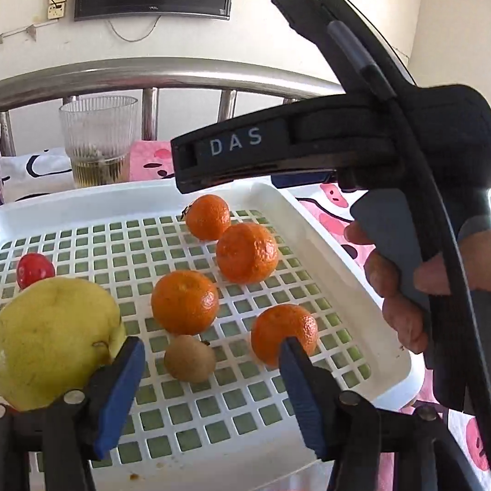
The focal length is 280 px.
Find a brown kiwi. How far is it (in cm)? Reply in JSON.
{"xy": [190, 359], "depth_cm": 14.2}
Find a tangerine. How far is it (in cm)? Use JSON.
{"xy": [208, 217], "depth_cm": 22.1}
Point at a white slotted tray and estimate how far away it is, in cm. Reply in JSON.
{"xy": [128, 203], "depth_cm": 25.1}
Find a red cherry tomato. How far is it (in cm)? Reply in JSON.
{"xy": [35, 270], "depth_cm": 16.4}
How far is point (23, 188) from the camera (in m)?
0.30
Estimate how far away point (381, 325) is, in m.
0.17
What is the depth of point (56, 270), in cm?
19.9
